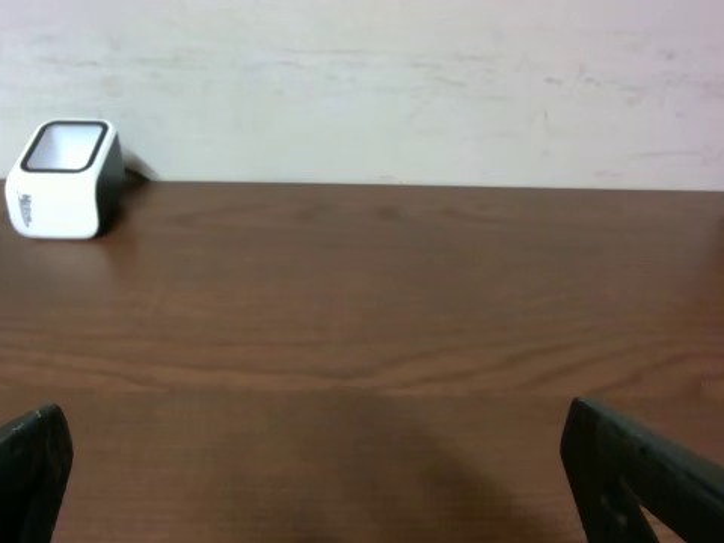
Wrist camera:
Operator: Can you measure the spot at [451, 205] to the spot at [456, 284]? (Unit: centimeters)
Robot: 15.8cm
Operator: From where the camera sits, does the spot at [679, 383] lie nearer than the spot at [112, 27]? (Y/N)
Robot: Y
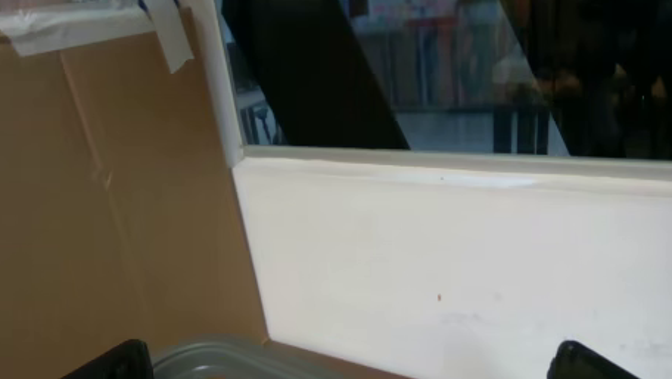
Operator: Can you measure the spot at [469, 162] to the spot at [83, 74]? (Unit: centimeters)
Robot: 48.5cm
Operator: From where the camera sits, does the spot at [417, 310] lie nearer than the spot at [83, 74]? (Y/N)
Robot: N
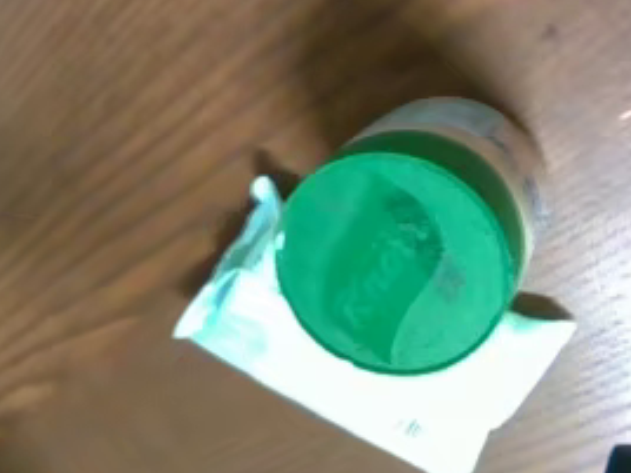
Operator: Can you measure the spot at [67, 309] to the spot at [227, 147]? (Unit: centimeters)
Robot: 13.0cm
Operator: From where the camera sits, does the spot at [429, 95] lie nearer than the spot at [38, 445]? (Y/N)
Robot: Y
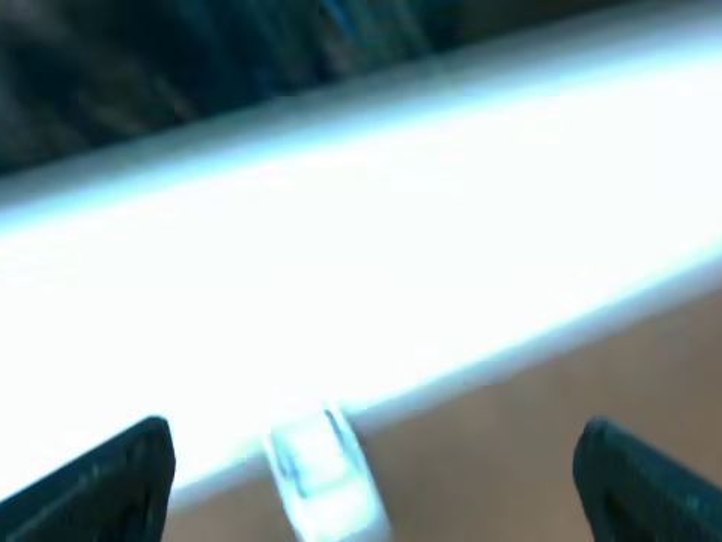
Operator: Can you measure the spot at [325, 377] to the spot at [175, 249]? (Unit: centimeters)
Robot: 23.9cm
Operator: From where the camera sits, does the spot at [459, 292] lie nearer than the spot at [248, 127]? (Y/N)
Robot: N
